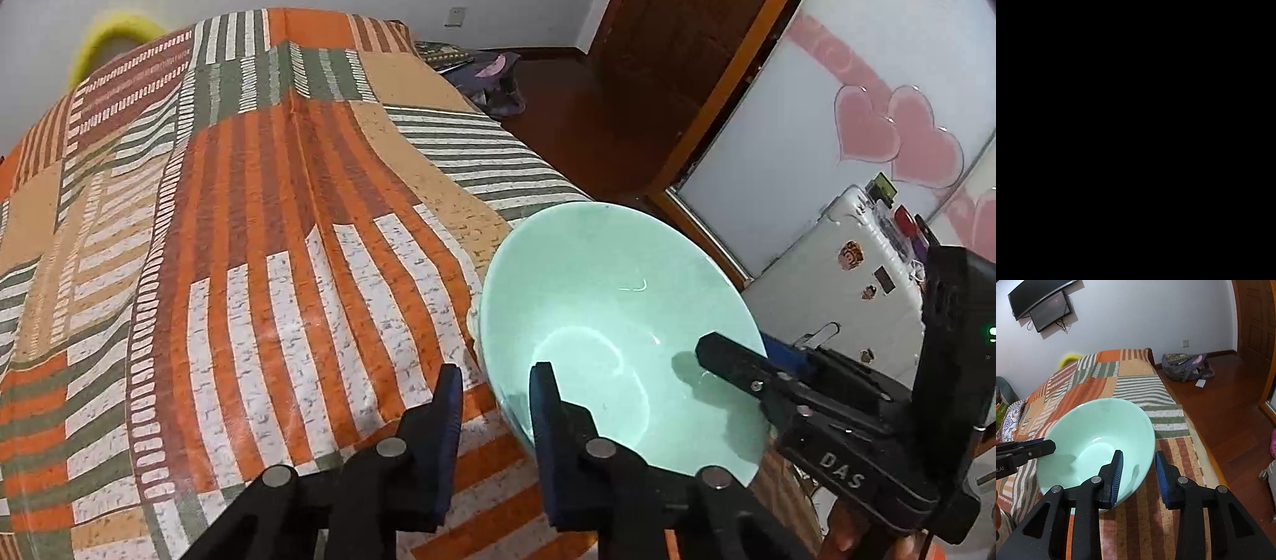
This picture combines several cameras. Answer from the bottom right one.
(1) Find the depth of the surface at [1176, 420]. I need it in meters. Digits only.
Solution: 0.213
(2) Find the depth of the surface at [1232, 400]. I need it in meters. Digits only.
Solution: 0.912
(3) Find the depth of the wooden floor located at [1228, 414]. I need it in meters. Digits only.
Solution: 0.842
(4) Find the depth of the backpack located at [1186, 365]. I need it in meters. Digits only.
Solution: 1.073
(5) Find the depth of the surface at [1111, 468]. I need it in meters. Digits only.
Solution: 0.090
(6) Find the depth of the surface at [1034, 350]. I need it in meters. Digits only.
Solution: 0.961
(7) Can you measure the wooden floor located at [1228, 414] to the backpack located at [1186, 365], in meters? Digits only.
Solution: 0.553
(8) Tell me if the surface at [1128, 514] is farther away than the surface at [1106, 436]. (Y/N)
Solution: N
